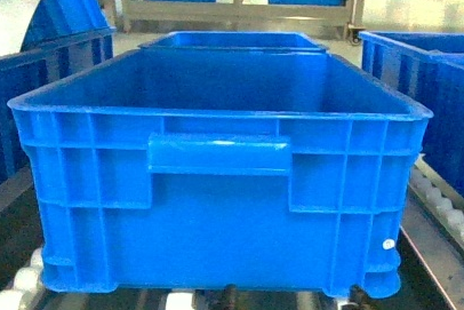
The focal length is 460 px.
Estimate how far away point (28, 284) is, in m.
0.418
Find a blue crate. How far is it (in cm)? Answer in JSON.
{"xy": [200, 169], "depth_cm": 32.4}
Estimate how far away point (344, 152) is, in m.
0.335
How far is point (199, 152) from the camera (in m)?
0.321
